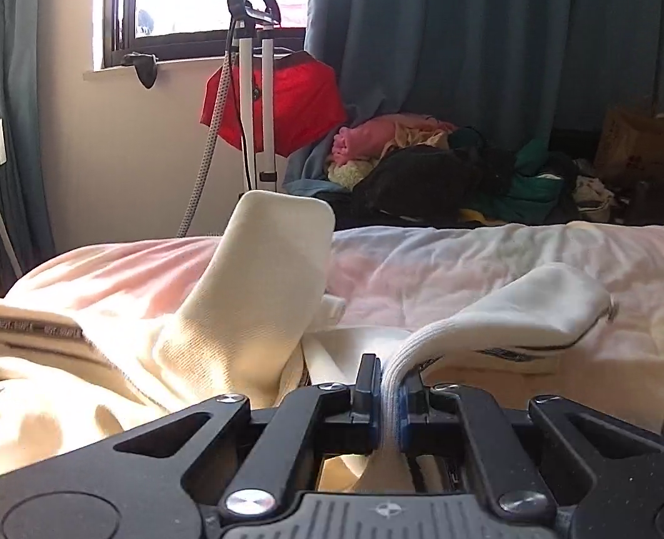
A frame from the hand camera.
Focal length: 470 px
**For this photo, is the spot at pixel (58, 279) or the spot at pixel (618, 448) closer to the camera?
A) the spot at pixel (618, 448)
B) the spot at pixel (58, 279)**
A) the spot at pixel (618, 448)

**How much distance separates the camera from the spot at pixel (451, 114)?
A) 43.2 inches
B) 61.7 inches**
B) 61.7 inches

**Does the gap between the lens and the spot at pixel (248, 116) exceed 70 inches?
A) No
B) Yes**
A) No

